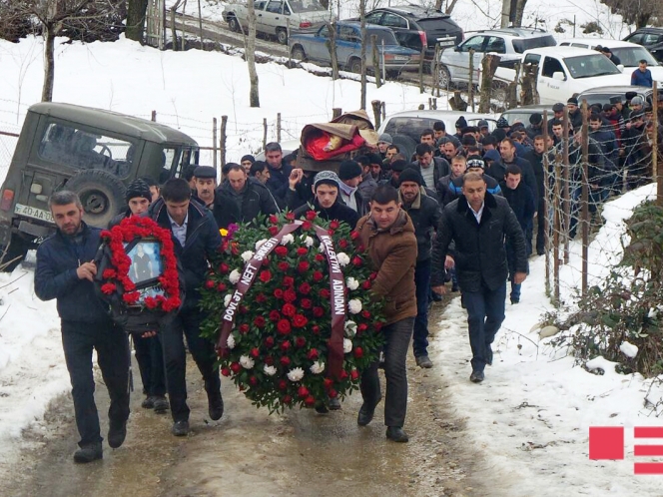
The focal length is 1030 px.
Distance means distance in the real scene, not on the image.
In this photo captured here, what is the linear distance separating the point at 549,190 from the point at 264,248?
593cm

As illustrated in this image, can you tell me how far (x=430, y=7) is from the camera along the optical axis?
4425 cm

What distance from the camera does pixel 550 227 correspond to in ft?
41.9

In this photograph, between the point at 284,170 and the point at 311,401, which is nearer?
the point at 311,401

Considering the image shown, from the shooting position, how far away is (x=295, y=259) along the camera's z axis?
7.32 m

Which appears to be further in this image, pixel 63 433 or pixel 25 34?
pixel 25 34

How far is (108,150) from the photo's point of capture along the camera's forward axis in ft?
42.6

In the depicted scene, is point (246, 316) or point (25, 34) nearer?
point (246, 316)

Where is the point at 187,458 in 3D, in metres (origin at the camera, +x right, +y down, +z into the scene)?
(-1.02, 1.49, 7.29)

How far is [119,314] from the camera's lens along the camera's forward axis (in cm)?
678

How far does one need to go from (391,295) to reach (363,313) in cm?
28

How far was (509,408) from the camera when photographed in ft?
27.3

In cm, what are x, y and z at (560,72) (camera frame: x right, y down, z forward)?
(541, -416, 2420)

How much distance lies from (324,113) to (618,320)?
63.7ft

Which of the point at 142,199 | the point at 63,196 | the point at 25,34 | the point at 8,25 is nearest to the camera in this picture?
the point at 63,196

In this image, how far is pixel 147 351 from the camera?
863 centimetres

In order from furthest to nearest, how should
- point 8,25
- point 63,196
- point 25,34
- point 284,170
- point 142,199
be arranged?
1. point 25,34
2. point 8,25
3. point 284,170
4. point 142,199
5. point 63,196

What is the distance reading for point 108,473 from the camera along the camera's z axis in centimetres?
707

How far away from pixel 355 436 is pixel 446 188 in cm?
436

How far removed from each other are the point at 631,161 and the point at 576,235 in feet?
6.91

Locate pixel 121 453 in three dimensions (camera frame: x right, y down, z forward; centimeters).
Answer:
(-152, 149, 748)

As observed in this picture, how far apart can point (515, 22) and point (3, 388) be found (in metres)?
34.7

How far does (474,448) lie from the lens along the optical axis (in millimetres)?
7505
